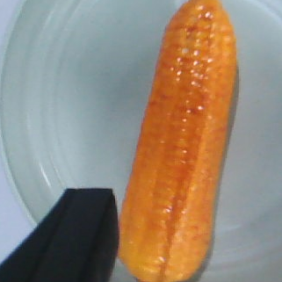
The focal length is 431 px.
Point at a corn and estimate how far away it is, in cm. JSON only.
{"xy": [183, 153], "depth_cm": 18.9}
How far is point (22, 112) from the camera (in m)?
0.226
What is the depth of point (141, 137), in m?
0.197
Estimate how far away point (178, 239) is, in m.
0.187
